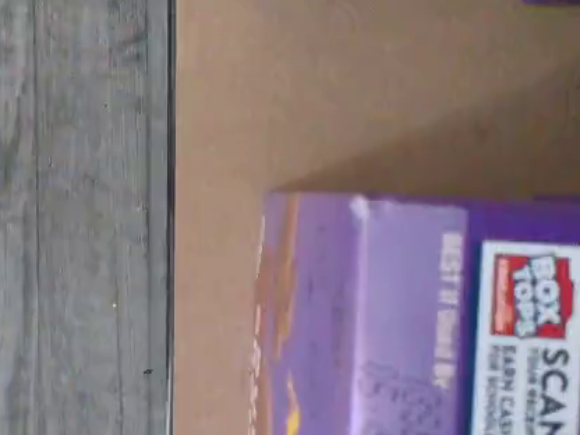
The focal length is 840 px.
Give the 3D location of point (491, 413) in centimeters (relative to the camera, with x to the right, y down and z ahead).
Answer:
(2.4, 2.3, 9.9)

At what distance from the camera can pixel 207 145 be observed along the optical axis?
29.8cm

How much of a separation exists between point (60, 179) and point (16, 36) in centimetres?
6.2

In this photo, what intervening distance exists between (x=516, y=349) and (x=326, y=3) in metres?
0.220

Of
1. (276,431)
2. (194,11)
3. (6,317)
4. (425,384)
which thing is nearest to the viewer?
(425,384)

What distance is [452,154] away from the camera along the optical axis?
305 mm

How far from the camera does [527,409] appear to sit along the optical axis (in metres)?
0.099

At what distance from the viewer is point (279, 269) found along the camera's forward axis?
0.196 m

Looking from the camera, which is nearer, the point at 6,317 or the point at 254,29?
the point at 254,29

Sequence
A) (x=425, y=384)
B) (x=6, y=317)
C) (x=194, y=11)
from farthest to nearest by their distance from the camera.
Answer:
(x=6, y=317) → (x=194, y=11) → (x=425, y=384)

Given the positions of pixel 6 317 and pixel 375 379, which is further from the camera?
pixel 6 317

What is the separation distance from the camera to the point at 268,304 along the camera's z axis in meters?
0.217

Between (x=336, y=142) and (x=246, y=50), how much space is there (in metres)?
0.046

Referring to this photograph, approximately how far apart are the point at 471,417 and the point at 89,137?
11.40 inches

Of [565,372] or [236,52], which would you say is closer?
[565,372]

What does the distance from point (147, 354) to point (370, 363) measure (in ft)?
0.921

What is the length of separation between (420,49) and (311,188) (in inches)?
2.46

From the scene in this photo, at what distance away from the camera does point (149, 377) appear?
368mm

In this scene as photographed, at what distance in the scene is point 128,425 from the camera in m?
0.367

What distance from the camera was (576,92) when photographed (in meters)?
0.307

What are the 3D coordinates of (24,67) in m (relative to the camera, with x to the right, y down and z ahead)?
(-0.113, -0.064, 0.358)

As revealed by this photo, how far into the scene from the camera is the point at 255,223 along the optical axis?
0.300 m

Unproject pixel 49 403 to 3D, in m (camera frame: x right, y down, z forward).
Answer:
(-0.105, 0.081, 0.364)
